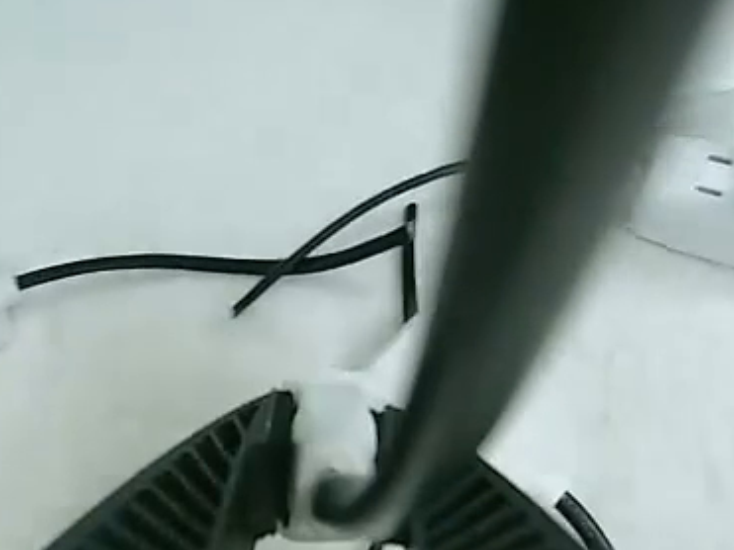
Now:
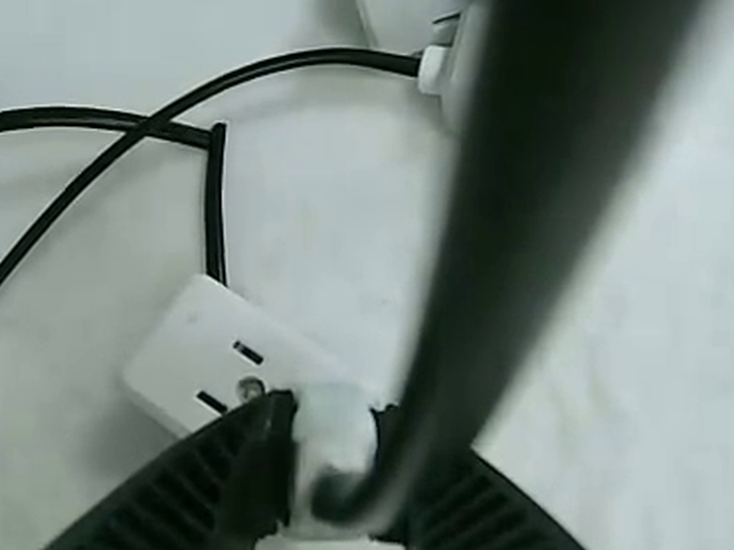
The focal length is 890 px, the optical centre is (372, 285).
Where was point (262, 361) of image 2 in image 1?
hidden
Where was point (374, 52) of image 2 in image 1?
hidden
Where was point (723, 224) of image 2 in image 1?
out of view
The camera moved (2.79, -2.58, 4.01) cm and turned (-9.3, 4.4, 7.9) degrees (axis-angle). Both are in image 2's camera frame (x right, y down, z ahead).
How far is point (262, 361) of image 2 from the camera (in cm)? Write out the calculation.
Same point in image 1: hidden, so can't triangulate
Estimated depth ~ 16.8 cm
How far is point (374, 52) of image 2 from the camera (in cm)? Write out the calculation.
Same point in image 1: hidden, so can't triangulate
Estimated depth ~ 21.4 cm
